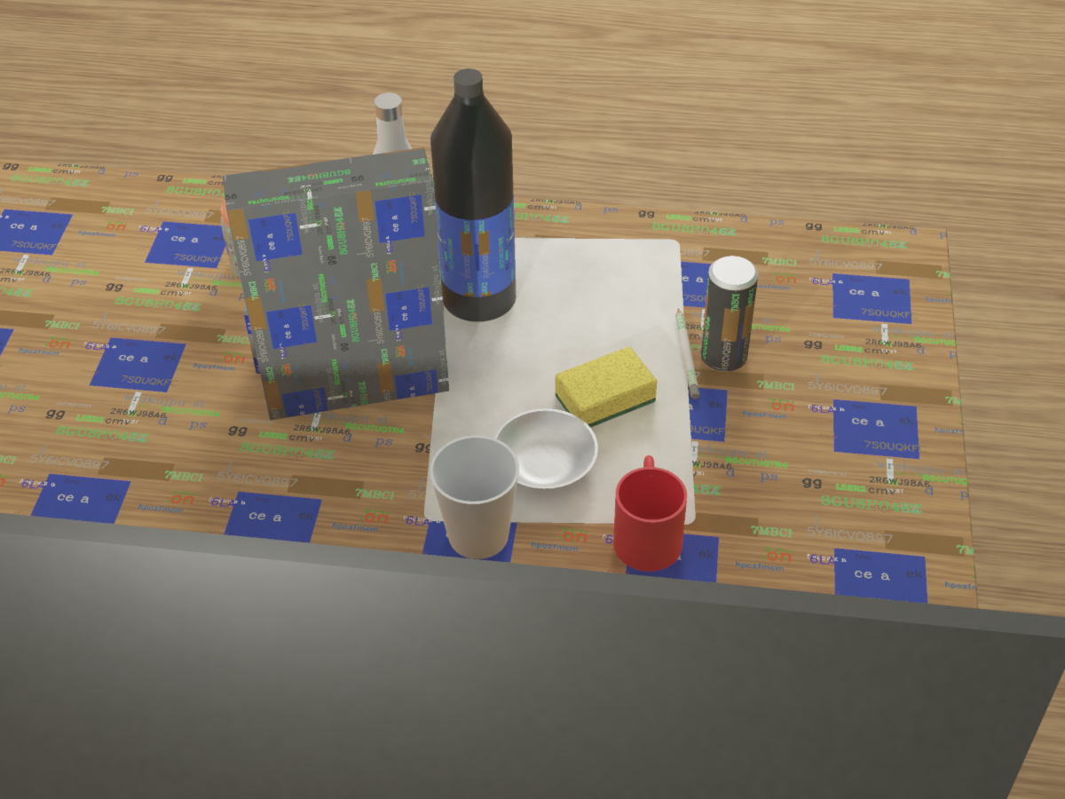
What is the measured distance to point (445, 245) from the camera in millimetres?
1703

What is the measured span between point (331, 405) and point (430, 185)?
313 mm

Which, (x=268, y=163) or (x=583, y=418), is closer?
(x=583, y=418)

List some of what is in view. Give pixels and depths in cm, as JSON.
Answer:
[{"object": "bottle", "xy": [474, 203], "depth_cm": 164.0}, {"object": "mug", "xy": [651, 502], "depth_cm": 155.0}]

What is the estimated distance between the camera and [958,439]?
5.375 feet

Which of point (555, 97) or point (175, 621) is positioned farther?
point (555, 97)

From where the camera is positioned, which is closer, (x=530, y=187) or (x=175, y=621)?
(x=175, y=621)

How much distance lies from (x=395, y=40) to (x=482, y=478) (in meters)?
1.989

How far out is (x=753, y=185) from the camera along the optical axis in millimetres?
2964

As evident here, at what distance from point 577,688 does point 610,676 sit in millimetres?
37

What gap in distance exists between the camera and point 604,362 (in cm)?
167.5

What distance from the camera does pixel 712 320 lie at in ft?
5.443

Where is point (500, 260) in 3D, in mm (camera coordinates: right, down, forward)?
(-36, -157, 1714)

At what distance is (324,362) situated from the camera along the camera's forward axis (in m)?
1.622

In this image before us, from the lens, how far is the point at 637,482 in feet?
4.998

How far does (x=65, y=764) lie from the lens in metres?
1.536

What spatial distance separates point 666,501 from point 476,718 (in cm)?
31.4

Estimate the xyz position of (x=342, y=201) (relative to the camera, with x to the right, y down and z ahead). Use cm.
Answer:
(-18.4, -19.1, 147.1)
